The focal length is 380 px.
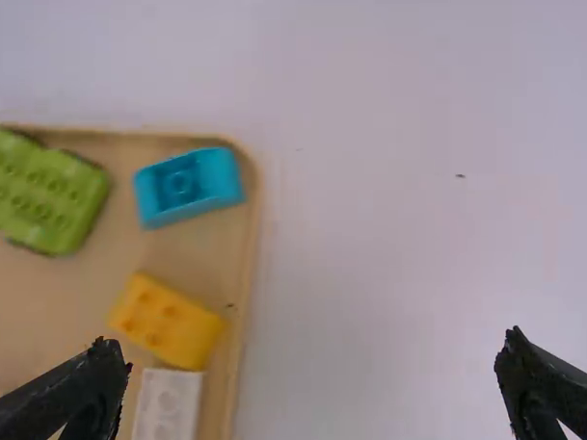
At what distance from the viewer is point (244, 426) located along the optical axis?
0.206 metres

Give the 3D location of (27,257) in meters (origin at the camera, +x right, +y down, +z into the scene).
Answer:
(-0.171, 0.024, 0.244)

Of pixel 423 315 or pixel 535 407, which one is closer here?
pixel 535 407

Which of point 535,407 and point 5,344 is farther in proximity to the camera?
point 5,344

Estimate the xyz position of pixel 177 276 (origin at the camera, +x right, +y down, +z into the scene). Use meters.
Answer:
(-0.070, 0.034, 0.228)

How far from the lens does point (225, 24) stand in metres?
0.265

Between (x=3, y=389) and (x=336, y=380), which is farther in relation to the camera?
(x=3, y=389)

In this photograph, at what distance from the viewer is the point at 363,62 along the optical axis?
246mm

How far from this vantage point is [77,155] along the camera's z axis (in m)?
0.249

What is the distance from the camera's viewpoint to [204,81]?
10.12 inches

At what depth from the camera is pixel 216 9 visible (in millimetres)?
269

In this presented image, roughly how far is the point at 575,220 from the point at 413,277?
9.9 cm

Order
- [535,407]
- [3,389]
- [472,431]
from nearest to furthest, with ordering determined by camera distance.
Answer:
[535,407] → [472,431] → [3,389]

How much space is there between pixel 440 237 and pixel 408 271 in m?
0.028

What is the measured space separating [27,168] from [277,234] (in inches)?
6.08

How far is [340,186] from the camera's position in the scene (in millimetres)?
229

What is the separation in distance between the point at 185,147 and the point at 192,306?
0.104 m

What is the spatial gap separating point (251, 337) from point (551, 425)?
6.33 inches

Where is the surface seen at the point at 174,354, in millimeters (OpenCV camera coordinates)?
(-63, 72, 202)

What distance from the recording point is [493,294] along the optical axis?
0.205 m

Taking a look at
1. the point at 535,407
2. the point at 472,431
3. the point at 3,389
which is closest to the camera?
the point at 535,407

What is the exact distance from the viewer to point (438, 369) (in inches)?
7.90

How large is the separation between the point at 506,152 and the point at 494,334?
0.351 feet
